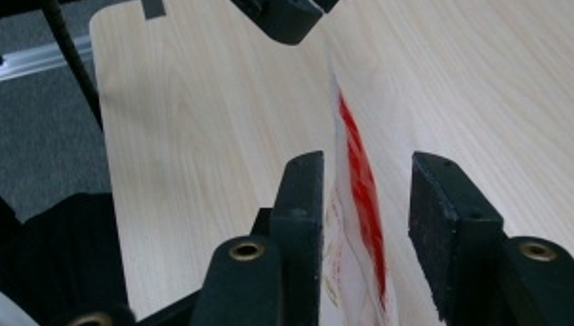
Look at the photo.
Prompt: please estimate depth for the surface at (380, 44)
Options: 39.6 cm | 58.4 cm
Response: 39.6 cm

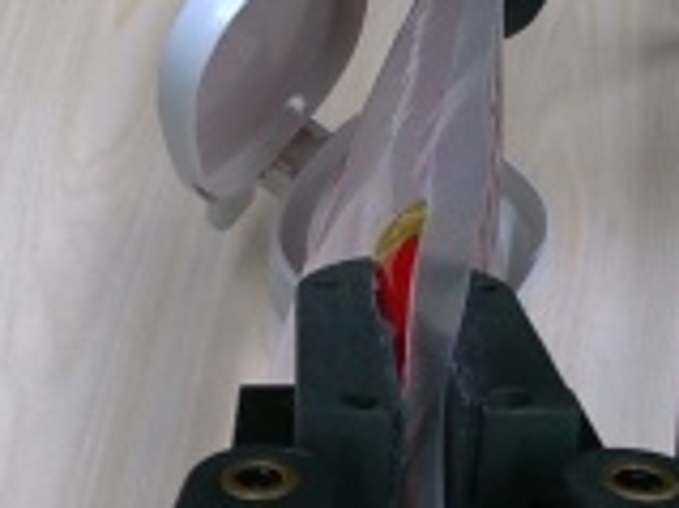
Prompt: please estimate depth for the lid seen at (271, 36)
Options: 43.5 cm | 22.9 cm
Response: 22.9 cm

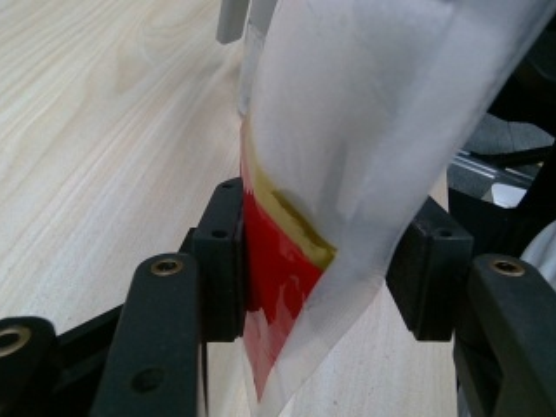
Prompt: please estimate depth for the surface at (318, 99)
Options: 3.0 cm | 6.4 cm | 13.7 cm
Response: 6.4 cm

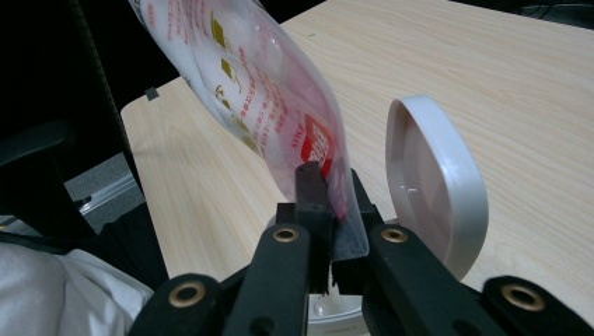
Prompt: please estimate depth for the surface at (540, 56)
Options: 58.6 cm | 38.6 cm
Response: 38.6 cm

